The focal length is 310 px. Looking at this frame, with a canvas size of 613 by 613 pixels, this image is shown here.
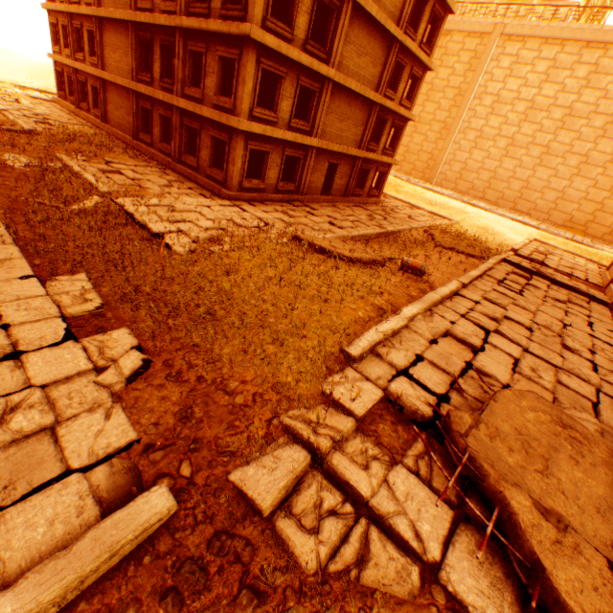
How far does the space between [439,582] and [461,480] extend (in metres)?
1.38

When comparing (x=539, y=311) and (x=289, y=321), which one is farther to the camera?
(x=539, y=311)

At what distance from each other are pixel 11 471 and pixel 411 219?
79.3 ft

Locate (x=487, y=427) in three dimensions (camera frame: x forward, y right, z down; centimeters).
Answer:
(450, 265, 178)

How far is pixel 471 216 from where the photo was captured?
2881 cm

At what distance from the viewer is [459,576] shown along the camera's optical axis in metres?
3.29

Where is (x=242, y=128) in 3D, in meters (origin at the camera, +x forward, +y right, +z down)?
(13.24, -2.75, -7.68)

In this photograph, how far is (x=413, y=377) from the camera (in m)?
5.88

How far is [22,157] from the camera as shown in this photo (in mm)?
12586

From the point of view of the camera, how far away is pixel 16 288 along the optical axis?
626cm

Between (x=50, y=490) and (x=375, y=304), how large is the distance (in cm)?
668

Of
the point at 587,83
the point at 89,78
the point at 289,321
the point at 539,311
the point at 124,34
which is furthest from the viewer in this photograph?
the point at 587,83

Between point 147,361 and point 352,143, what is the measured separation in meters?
19.2

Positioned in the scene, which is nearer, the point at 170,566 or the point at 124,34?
the point at 170,566

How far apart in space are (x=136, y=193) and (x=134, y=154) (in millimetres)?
8601

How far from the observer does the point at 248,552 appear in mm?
3459

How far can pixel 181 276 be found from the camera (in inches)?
295

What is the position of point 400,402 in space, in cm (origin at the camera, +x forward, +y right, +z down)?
(523, 161, 164)

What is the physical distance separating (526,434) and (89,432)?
6.29 m

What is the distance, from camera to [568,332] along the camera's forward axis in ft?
32.9

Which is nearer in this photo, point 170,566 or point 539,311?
point 170,566

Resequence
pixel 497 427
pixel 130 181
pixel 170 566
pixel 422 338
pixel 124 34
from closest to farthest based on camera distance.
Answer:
pixel 170 566
pixel 497 427
pixel 422 338
pixel 130 181
pixel 124 34

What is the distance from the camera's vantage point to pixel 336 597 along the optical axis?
3.13 meters
